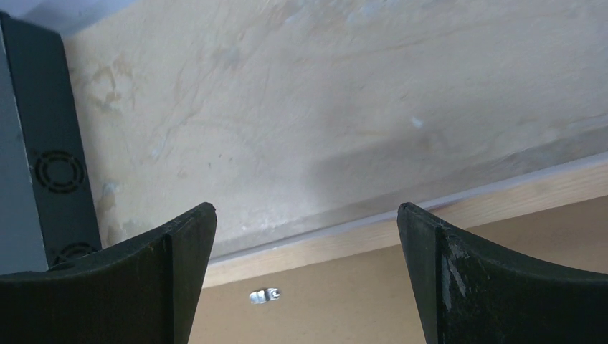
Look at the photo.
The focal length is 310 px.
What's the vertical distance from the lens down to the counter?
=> 19 centimeters
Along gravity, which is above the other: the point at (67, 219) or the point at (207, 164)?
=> The point at (67, 219)
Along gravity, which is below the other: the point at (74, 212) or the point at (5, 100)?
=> The point at (74, 212)
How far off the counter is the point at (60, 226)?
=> 3 centimeters
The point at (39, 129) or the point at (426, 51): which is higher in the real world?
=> The point at (39, 129)
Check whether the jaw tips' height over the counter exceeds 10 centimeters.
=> No
